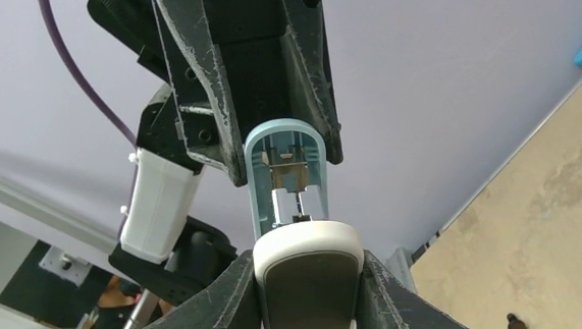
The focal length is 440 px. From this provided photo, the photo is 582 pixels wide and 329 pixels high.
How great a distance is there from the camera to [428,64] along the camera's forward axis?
73.3cm

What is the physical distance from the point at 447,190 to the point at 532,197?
206mm

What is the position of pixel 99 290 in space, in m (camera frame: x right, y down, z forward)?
(-0.545, 0.361, 1.258)

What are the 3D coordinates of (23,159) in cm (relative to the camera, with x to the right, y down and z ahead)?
(-48.9, -0.8, 83.5)

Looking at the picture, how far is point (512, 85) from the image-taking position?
74.2 cm

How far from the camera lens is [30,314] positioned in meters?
1.172

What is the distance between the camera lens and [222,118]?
17.6 cm

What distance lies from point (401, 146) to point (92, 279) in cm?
96.2

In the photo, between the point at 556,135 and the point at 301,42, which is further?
the point at 556,135

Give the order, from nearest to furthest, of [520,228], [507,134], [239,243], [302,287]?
[302,287] < [520,228] < [507,134] < [239,243]

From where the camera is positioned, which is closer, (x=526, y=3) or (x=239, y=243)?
(x=526, y=3)

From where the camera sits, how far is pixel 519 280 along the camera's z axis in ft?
1.871

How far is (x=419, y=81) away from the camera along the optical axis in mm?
746

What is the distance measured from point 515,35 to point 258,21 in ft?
2.076

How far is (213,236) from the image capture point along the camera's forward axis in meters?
0.547

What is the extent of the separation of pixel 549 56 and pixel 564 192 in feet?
0.850

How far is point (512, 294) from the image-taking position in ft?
1.859

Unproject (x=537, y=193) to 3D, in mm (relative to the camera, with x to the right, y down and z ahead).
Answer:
(362, 41, 628)

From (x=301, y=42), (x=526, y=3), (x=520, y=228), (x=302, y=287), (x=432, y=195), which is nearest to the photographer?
(x=302, y=287)

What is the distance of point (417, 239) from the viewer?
0.879 meters

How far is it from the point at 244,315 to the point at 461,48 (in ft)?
2.370

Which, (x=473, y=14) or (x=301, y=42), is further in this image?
(x=473, y=14)

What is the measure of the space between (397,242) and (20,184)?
0.736 m
